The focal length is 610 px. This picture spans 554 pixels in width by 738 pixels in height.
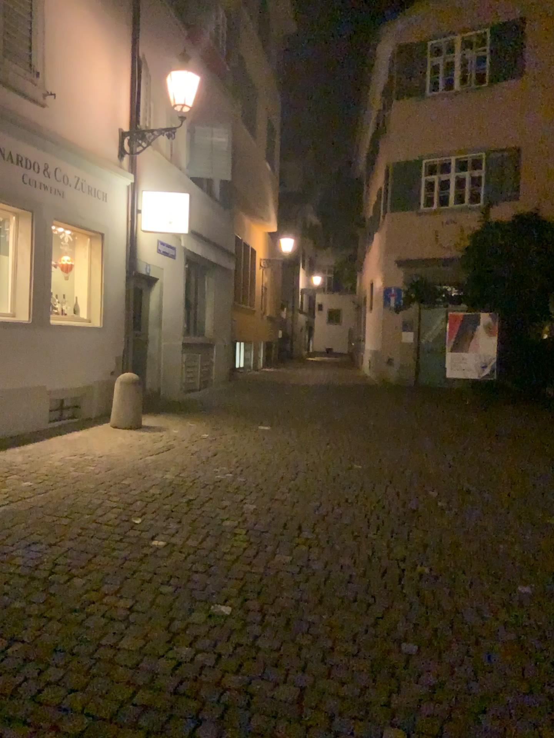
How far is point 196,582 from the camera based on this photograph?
344 cm

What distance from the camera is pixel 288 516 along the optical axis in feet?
15.3

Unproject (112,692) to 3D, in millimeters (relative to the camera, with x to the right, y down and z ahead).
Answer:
(-649, 1316, 2416)

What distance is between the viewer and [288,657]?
9.00 feet

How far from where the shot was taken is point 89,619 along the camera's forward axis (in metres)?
2.94

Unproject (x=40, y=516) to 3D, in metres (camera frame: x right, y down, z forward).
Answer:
(-1.64, 1.08, 4.23)

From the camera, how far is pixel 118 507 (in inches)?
179

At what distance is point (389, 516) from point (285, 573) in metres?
1.49

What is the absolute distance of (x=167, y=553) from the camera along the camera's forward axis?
3803 mm

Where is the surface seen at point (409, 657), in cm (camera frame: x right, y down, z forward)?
(62, 138, 282)

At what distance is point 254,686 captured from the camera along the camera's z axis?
2514 millimetres

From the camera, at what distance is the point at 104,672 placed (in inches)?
100

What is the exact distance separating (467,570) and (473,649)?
3.26 feet

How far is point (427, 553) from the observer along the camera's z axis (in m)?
4.14
